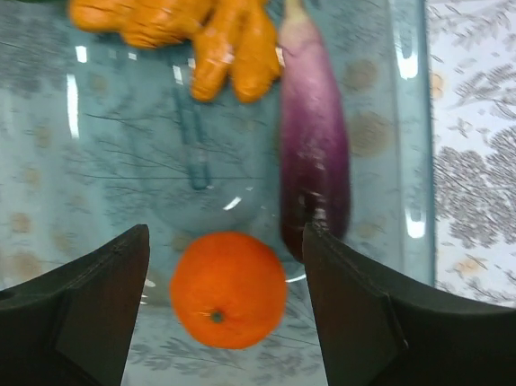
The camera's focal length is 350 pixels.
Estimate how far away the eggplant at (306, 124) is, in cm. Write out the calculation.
True size ~ 3.7 cm
Opposite edges: (281, 124), (345, 124)
Size in pixels = 345 - 281 = 64 px
Distance from the camera = focal length * true size / size in pixels = 350 * 3.7 / 64 = 20.2 cm
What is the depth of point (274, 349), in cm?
28.4
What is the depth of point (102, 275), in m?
0.095
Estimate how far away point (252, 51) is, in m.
0.209
